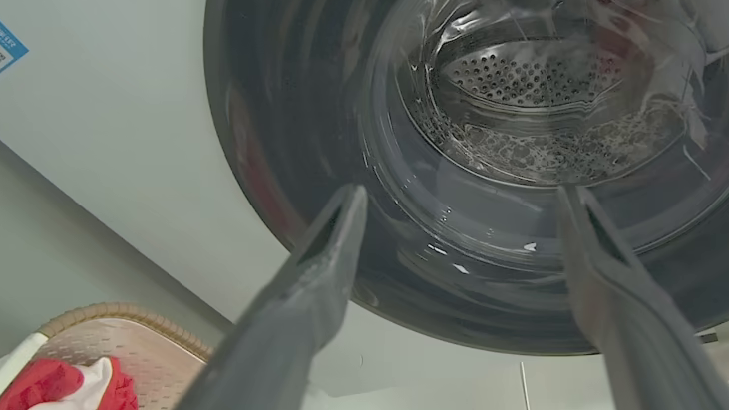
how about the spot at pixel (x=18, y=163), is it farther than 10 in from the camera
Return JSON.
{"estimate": true}
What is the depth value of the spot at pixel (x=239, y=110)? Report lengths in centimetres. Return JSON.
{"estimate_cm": 39.3}
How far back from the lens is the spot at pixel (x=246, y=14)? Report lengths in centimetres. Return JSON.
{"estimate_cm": 34.1}
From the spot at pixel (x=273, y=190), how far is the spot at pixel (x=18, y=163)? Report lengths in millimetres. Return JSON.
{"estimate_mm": 249}
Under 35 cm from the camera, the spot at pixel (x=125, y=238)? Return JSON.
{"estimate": false}
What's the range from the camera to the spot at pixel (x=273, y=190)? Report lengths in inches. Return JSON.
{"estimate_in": 16.7}
